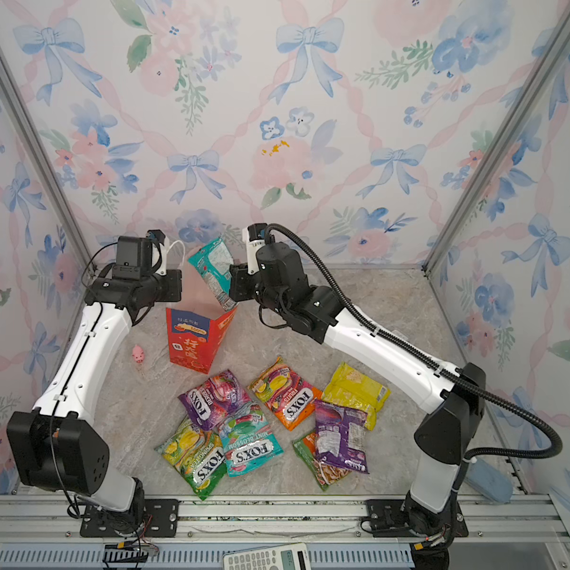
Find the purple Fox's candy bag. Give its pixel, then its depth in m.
(206, 405), 0.868 m
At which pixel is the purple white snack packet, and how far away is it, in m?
(340, 430), 0.837 m
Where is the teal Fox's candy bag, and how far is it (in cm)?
(248, 440), 82.6 cm
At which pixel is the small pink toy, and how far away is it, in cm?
(137, 354), 98.8 cm
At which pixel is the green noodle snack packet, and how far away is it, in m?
(325, 475), 0.801 m
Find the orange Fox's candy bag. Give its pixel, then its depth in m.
(293, 400), 0.903 m
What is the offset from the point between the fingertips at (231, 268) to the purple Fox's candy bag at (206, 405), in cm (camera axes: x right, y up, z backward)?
-6.2, -32.6, -10.4
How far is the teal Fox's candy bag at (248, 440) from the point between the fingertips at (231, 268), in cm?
40.2
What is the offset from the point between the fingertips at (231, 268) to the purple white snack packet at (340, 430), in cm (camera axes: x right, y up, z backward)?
25.6, -37.6, -7.3
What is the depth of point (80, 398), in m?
0.444
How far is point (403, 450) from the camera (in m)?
0.851
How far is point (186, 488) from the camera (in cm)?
79.0
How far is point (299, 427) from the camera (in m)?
0.882
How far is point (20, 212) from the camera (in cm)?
88.7
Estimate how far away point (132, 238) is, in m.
0.600
